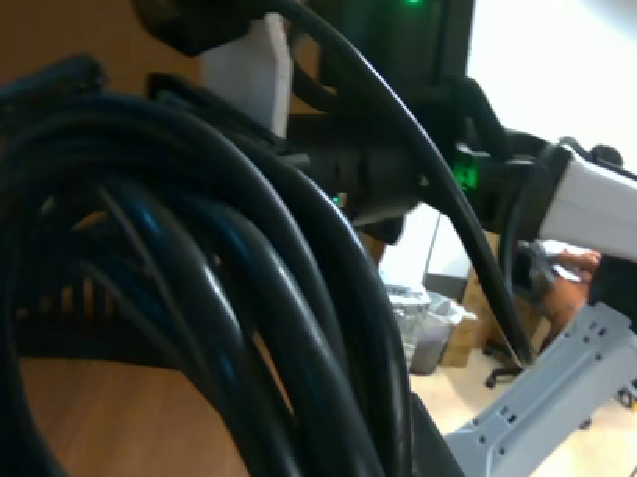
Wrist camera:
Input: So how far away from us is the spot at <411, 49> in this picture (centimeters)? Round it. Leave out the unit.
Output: 23
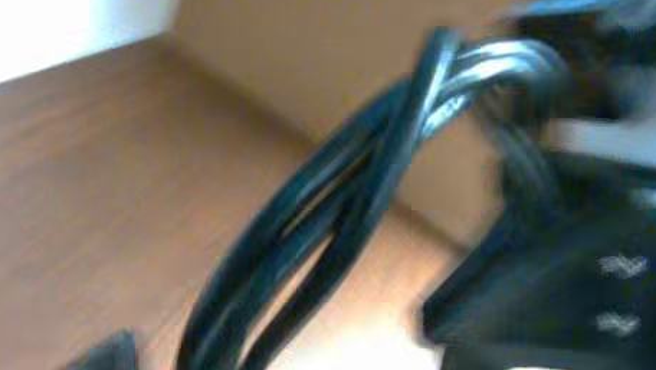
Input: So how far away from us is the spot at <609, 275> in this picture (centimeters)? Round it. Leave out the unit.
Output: 15
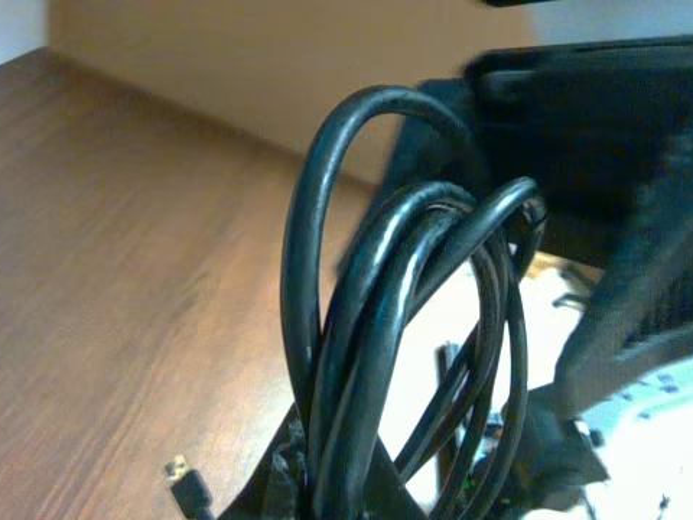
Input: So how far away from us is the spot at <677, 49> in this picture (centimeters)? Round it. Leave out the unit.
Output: 12
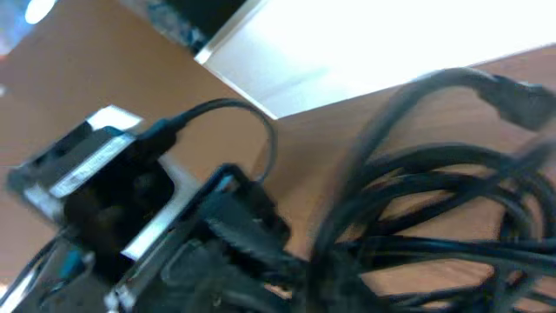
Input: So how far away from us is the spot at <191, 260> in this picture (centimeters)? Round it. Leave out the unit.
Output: 13
